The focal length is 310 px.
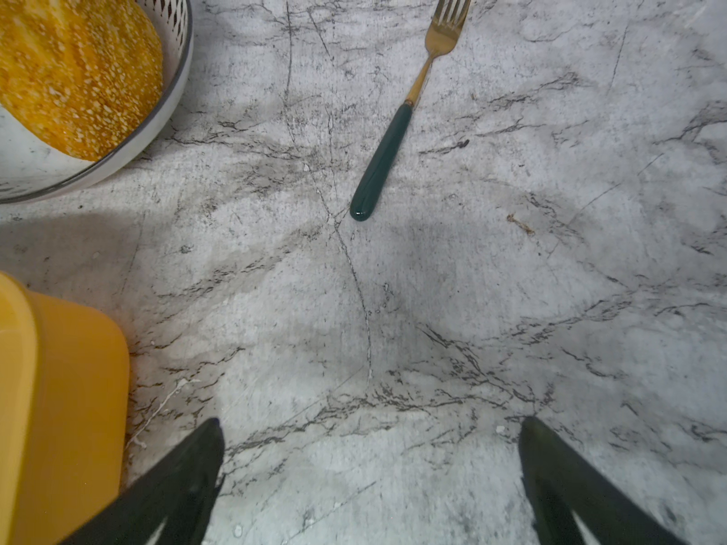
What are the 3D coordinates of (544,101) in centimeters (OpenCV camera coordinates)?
(12.8, -11.3, 21.0)

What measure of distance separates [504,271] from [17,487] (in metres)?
0.232

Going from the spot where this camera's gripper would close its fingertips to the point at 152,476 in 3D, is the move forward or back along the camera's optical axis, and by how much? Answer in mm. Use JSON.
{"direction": "back", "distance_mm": 23}

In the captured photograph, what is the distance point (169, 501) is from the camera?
0.075m

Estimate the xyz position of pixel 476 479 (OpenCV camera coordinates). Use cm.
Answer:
(5.8, 9.9, 15.8)

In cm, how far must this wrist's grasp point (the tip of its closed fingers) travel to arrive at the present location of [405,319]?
9.1

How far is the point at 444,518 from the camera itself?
0.511ft

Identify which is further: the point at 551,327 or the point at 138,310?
the point at 138,310

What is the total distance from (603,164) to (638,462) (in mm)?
162

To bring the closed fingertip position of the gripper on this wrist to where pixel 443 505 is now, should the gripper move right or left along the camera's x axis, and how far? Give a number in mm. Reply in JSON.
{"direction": "right", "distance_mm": 37}

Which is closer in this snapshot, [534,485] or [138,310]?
[534,485]

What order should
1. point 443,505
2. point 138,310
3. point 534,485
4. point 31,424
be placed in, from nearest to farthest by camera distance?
point 534,485, point 31,424, point 443,505, point 138,310

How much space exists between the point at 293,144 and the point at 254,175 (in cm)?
3.5

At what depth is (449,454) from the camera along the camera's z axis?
0.162m

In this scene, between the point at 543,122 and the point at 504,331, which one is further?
the point at 543,122

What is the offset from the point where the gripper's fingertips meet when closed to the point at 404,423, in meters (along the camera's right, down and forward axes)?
(0.019, 0.029, 0.072)

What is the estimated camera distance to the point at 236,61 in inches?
9.65

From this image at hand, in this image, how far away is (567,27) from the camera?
0.736 ft

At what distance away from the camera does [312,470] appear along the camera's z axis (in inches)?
6.58

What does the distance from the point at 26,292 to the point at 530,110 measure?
296 mm

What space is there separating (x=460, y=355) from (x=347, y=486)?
8.9 centimetres

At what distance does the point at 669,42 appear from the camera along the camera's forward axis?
8.35 inches

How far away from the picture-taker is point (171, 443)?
0.584 feet

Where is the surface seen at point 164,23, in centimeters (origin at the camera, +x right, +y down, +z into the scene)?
(-15.5, -18.2, 23.9)

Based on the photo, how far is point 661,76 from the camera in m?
0.206

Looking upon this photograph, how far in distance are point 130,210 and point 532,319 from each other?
0.899 feet

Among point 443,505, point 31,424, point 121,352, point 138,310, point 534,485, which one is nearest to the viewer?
point 534,485
